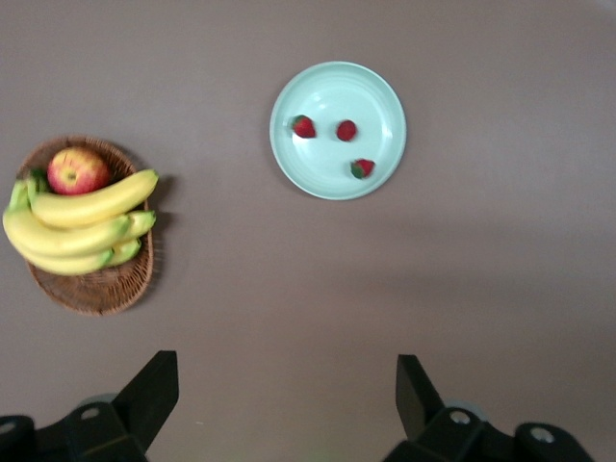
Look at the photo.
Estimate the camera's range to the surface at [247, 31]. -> 55.1 cm.
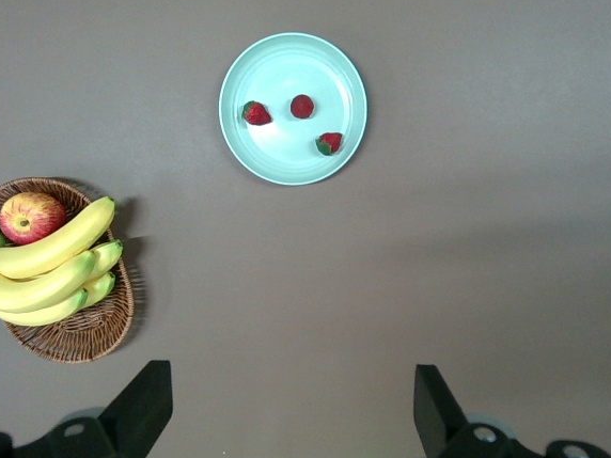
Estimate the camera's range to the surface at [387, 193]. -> 59.5 cm.
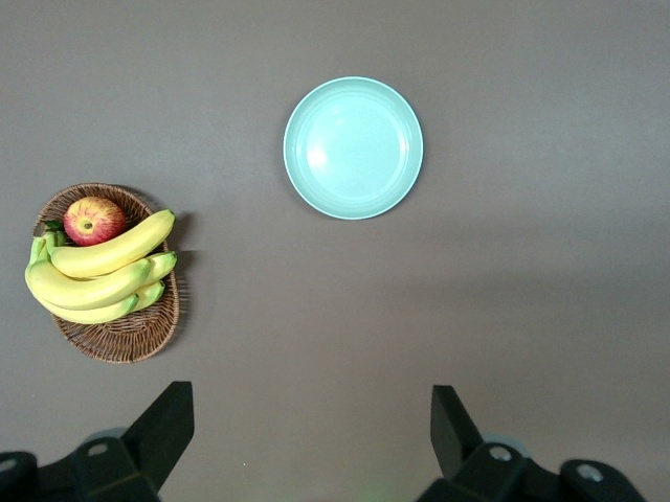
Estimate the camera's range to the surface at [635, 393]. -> 65.7 cm.
